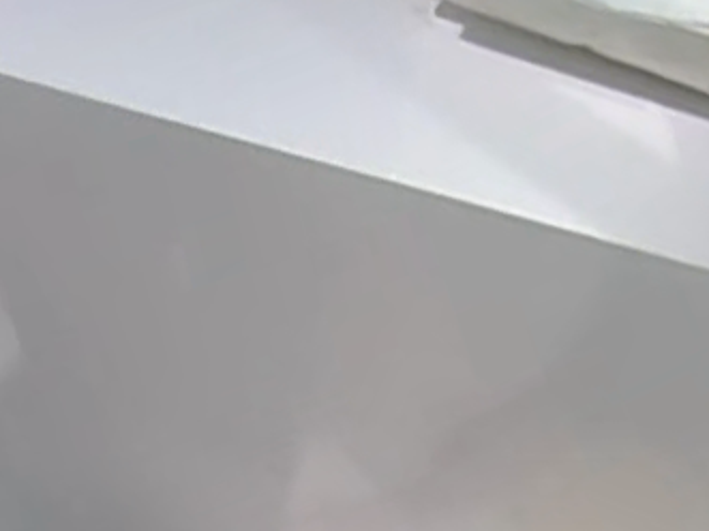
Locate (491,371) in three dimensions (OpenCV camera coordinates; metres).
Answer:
(0.041, 0.031, 0.364)

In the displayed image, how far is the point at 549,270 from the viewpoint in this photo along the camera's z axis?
12.45 inches

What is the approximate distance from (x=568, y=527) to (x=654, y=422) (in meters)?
0.077

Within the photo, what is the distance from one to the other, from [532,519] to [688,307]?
0.149 meters

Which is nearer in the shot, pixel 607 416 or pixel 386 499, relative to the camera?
pixel 607 416

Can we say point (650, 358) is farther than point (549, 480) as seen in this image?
No

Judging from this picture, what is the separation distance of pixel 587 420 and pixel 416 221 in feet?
0.336

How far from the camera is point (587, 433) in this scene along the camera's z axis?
38.9 cm

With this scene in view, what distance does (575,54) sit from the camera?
336mm

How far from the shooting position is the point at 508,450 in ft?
1.335

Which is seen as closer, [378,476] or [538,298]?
[538,298]

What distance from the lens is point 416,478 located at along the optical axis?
1.436ft

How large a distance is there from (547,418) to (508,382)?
1.06 inches

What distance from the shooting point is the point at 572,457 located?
1.321ft

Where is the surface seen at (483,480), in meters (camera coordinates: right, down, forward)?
(0.044, 0.075, 0.428)

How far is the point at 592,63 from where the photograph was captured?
33.6cm

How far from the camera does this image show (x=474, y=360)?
0.364 meters

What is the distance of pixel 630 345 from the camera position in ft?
1.107

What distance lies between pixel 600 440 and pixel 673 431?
2.4 cm

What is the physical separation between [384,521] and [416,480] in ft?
0.115

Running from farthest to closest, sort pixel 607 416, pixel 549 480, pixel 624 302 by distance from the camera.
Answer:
pixel 549 480
pixel 607 416
pixel 624 302

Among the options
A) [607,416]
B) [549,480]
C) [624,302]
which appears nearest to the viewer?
[624,302]

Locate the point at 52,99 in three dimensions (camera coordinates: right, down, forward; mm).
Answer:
(-84, -46, 329)
